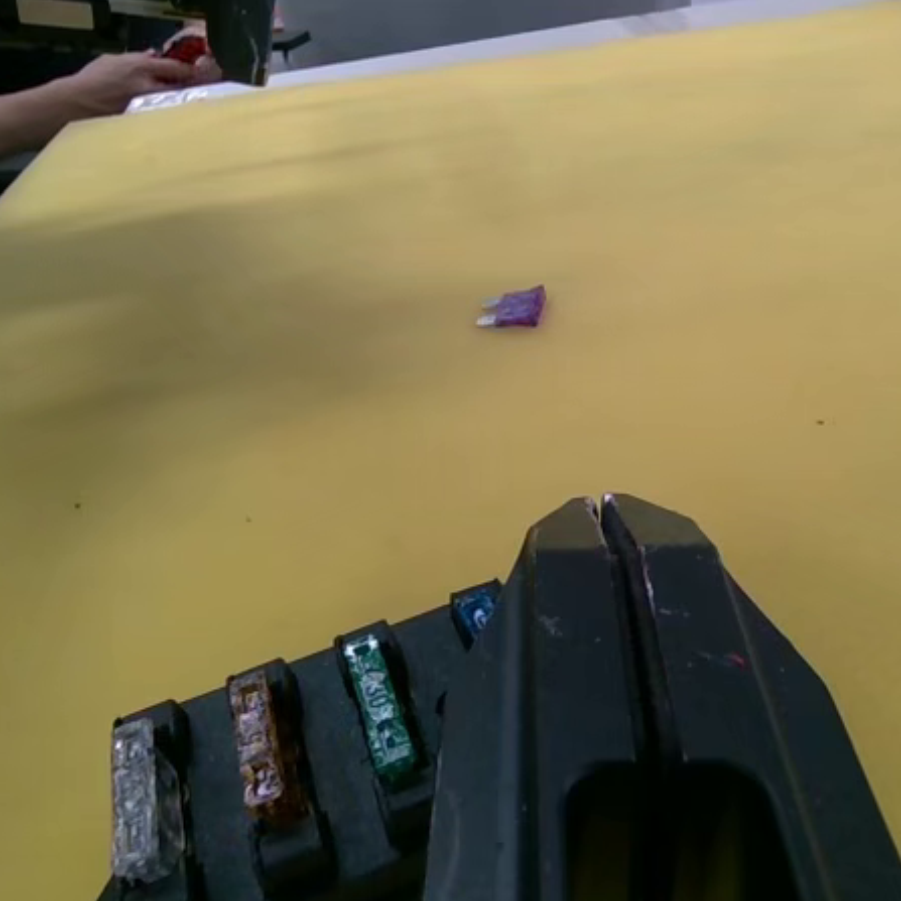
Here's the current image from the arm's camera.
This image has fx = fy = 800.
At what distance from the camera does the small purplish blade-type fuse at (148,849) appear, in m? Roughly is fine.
0.09 m.
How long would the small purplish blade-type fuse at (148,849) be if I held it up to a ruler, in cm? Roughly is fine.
2 cm.
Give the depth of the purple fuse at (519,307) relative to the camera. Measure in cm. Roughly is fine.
23 cm.
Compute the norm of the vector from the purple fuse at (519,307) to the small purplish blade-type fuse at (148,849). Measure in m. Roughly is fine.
0.17 m.
